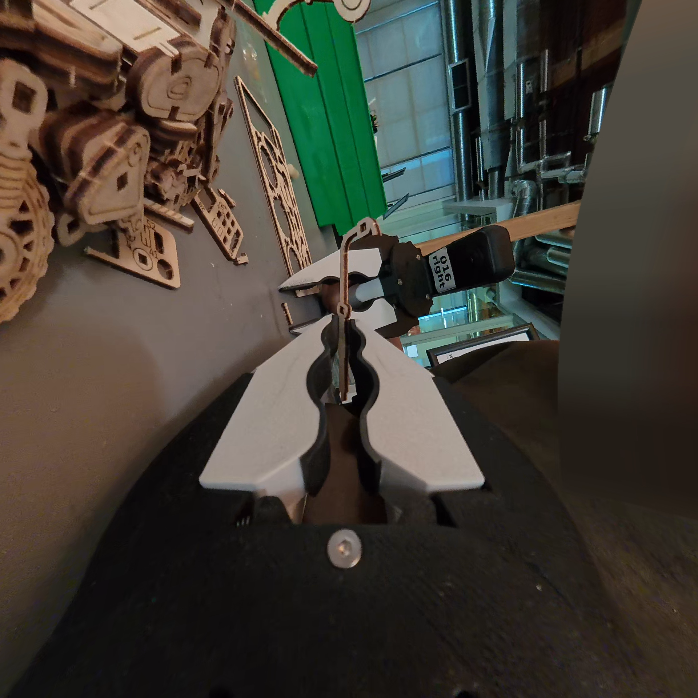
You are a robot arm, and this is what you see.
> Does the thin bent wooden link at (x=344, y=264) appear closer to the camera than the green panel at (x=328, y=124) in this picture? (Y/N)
Y
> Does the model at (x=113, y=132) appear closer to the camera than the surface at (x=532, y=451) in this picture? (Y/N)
Y
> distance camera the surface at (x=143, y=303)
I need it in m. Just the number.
0.09
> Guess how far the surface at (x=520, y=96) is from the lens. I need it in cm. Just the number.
346
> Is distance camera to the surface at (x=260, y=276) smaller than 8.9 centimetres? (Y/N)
N
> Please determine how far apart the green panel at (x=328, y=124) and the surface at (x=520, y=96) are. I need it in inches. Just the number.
181
